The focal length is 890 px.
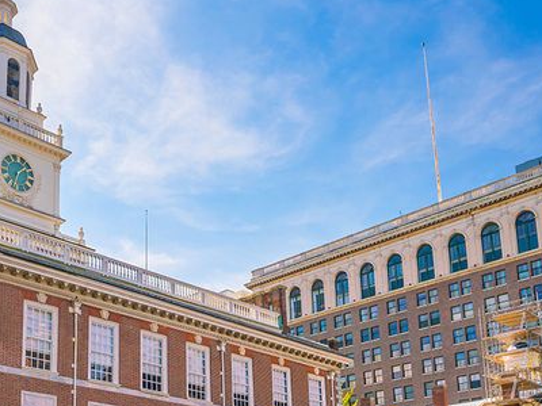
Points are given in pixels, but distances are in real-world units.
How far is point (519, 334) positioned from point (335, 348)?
4048cm

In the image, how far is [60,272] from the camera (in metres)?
28.9

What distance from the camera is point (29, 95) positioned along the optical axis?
151 ft

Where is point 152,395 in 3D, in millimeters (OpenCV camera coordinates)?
(-4304, 7002, 31677)

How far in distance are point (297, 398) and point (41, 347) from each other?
14417 millimetres

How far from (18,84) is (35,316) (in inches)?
808

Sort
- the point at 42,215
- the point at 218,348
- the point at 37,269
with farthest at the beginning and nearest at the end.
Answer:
the point at 42,215 → the point at 218,348 → the point at 37,269

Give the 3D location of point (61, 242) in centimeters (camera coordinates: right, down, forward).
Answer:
(-754, 144, 3166)

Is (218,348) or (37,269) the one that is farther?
(218,348)

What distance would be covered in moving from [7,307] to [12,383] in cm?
241

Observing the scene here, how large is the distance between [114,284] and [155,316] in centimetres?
225

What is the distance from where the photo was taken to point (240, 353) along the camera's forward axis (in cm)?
3644

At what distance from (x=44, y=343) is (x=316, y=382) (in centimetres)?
1603

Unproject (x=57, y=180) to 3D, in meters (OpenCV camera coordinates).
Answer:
(-11.00, -1.14, 45.53)

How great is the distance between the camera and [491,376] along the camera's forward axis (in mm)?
78592

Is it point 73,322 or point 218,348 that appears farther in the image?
point 218,348

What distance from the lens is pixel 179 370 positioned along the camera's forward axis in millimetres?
33264

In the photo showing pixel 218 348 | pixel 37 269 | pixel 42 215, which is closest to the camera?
pixel 37 269

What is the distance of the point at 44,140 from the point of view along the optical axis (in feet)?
148

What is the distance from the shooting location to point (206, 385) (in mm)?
34344

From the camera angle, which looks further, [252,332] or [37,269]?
[252,332]

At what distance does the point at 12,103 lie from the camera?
44.4 metres

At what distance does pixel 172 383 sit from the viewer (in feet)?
108
